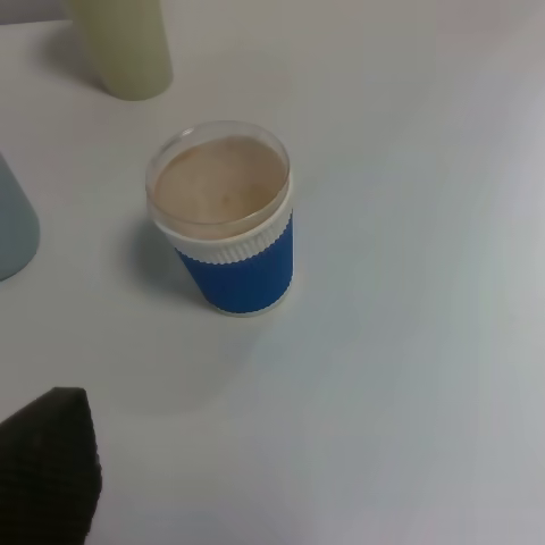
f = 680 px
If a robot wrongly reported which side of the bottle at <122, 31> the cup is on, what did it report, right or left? left
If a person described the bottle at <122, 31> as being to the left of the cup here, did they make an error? no
